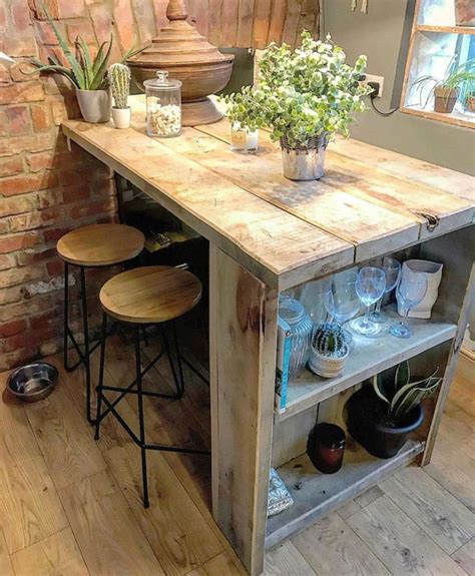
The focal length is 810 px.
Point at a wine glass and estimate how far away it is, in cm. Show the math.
Location: (368, 298)
Edges: (364, 335), (373, 266)
Size in pixels = sqrt((373 - 364)^2 + (335 - 266)^2) = 70 px
Physical size: about 18.7 cm
Depth = focal length * physical size / size in pixels = 810 * 18.7 / 70 = 216.4 cm
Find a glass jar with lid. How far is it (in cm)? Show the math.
Location: (297, 332)
Edges: (290, 296), (301, 370)
Size in pixels = sqrt((301 - 290)^2 + (370 - 296)^2) = 75 px
Physical size: about 19.4 cm
Depth = focal length * physical size / size in pixels = 810 * 19.4 / 75 = 209.5 cm
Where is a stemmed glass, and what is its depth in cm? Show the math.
Location: (343, 300)
Edges: (345, 272), (347, 342)
Size in pixels = sqrt((347 - 345)^2 + (342 - 272)^2) = 70 px
Physical size: about 19.2 cm
Depth = focal length * physical size / size in pixels = 810 * 19.2 / 70 = 222.2 cm
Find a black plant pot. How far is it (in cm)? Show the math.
Location: (378, 425)
Edges: (347, 406), (405, 440)
Size in pixels = sqrt((405 - 347)^2 + (440 - 406)^2) = 67 px
Physical size: about 20.8 cm
Depth = focal length * physical size / size in pixels = 810 * 20.8 / 67 = 251.5 cm
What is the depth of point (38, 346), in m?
3.046
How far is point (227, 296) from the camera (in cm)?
195.0
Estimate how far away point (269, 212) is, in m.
1.986
